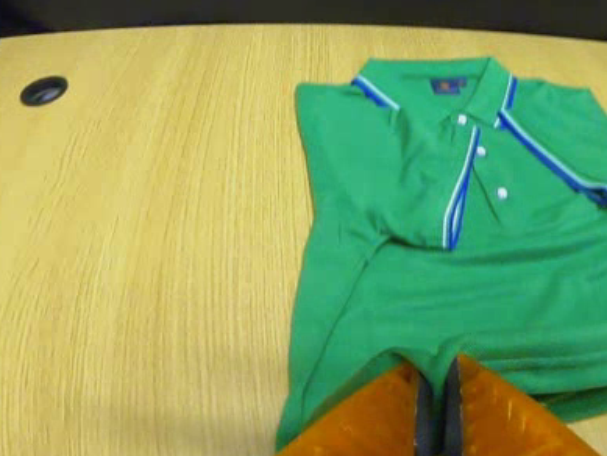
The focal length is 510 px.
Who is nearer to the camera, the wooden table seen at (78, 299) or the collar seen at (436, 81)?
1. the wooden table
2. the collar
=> 1. the wooden table
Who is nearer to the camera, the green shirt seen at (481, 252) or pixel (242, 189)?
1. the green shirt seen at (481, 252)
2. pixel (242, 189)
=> 1. the green shirt seen at (481, 252)
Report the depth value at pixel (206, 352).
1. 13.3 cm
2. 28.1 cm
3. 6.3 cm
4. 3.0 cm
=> 2. 28.1 cm
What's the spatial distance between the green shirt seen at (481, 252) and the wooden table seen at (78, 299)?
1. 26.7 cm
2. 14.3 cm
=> 1. 26.7 cm
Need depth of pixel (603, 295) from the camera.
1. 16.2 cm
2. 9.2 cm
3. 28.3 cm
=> 3. 28.3 cm
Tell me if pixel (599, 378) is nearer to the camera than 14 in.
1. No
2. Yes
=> 2. Yes
